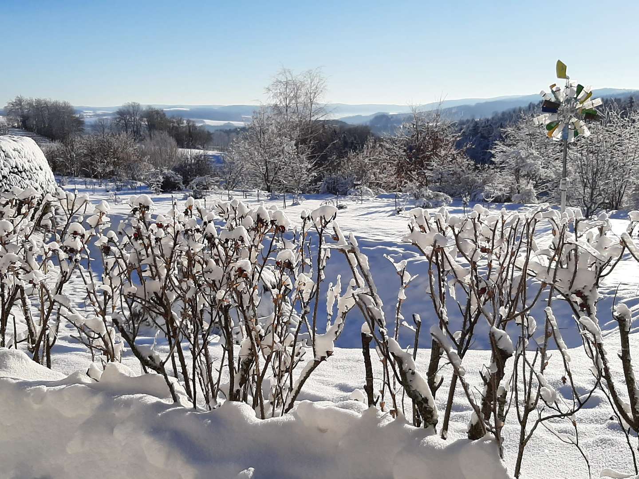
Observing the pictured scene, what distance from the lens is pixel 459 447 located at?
120cm

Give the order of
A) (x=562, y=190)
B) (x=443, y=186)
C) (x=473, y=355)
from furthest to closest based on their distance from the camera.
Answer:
(x=443, y=186), (x=562, y=190), (x=473, y=355)

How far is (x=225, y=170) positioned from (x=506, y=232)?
75.7ft

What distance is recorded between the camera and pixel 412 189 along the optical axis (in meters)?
16.2

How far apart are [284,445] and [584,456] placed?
0.86 meters

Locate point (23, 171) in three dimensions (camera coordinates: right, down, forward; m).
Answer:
(-4.54, -1.04, 6.96)

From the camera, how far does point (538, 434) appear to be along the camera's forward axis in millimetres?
1875

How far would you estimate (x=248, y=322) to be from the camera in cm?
178

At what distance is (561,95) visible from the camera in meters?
10.1

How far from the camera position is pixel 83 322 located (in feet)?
6.65

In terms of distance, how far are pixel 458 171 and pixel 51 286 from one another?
1431cm

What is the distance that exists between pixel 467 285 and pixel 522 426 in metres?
0.56

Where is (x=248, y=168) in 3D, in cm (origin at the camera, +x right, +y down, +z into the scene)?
(-319, -319, 2047)

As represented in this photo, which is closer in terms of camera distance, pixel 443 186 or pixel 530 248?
pixel 530 248

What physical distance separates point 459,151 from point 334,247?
20.1 meters

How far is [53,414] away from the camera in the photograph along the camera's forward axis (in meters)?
1.59

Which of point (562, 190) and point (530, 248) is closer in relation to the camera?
point (530, 248)

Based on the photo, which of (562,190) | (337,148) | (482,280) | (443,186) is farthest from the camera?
(337,148)

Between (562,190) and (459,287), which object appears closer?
(459,287)

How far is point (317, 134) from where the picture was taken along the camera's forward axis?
1027 inches

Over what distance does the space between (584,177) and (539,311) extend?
1117 centimetres

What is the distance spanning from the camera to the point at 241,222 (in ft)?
7.50

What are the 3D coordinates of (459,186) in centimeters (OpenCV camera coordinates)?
(509, -194, 1650)
